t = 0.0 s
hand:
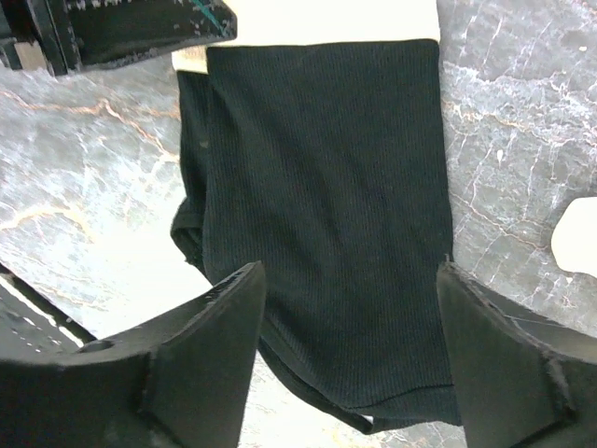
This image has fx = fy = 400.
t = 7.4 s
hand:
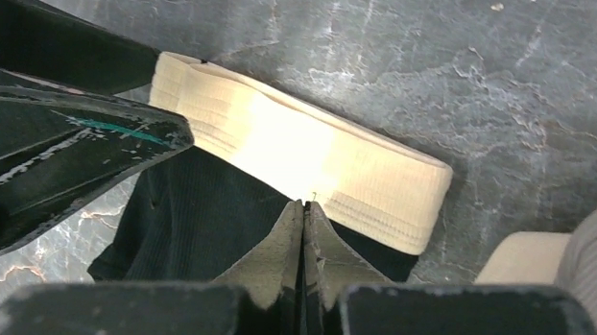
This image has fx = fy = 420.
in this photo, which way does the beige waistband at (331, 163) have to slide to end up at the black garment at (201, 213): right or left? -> left
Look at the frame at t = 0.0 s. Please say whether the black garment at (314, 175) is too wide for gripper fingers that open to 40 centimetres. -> no
